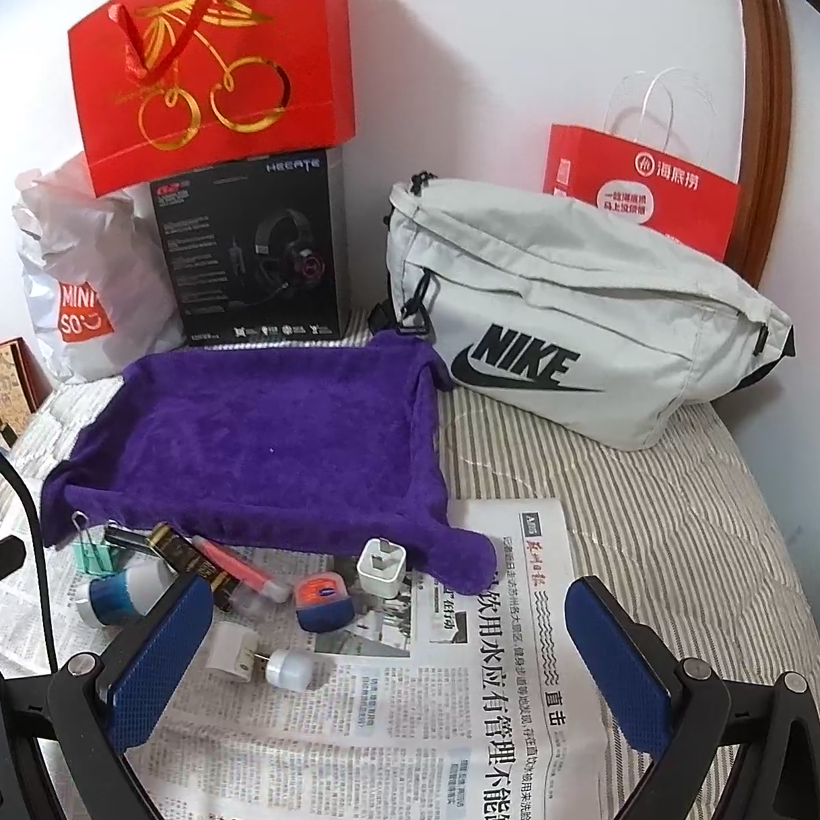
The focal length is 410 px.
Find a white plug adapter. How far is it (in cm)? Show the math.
Location: (382, 563)
Opposite edges: (359, 559), (403, 575)
Size in the image = sqrt((403 - 359)^2 + (575 - 559)^2) = 47 px
Actual size: about 3.0 cm
Distance = focal length * actual size / size in the image = 410 * 3.0 / 47 = 26.2 cm
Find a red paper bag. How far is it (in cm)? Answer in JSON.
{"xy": [656, 190], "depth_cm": 30.4}
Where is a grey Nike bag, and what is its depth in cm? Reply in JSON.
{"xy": [573, 314], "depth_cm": 30.3}
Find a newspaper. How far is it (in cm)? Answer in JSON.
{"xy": [442, 742], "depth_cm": 18.8}
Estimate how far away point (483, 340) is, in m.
0.348
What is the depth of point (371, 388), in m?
0.405
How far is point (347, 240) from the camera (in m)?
0.477
